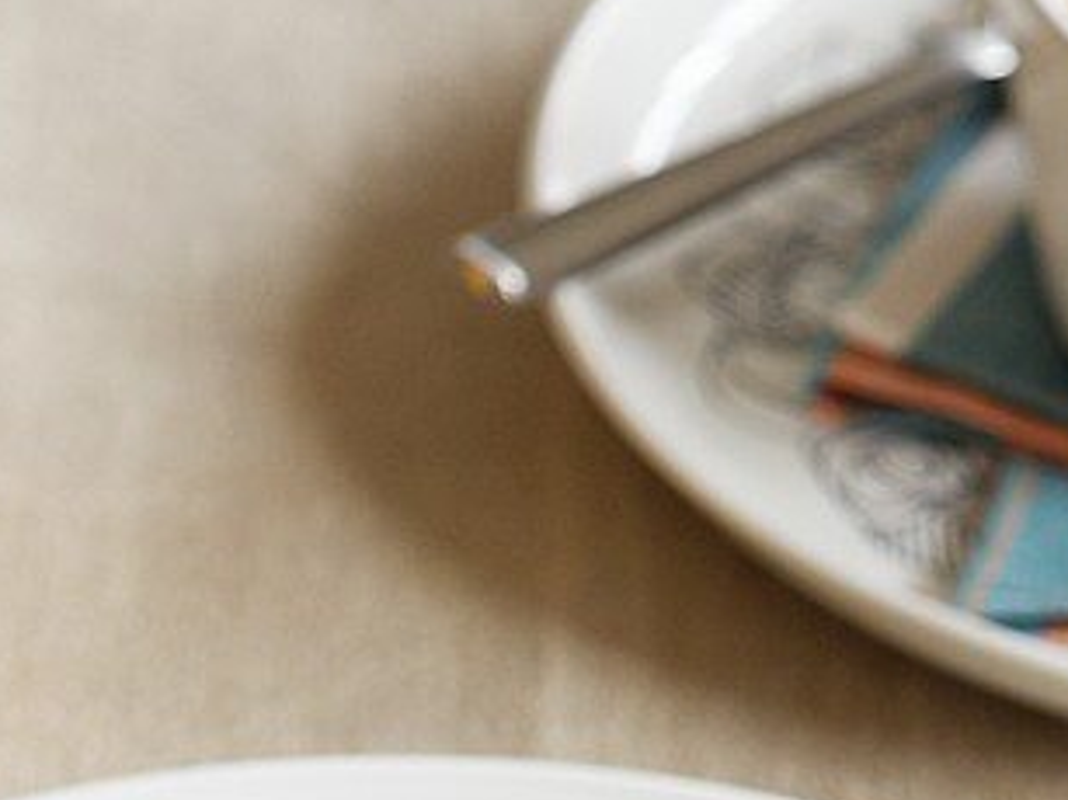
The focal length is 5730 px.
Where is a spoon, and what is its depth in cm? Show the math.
Location: (725, 168)
Opposite edges: (467, 283), (1010, 43)
Size in the image = √((1010 − 467)² + (283 − 43)²) = 594 px
True size ≈ 8.3 cm
Depth = focal length × true size ÷ size in the image = 5730 × 8.3 ÷ 594 = 80.1 cm
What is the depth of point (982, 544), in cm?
77.2
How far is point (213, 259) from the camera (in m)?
0.85
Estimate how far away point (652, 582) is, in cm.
79.3
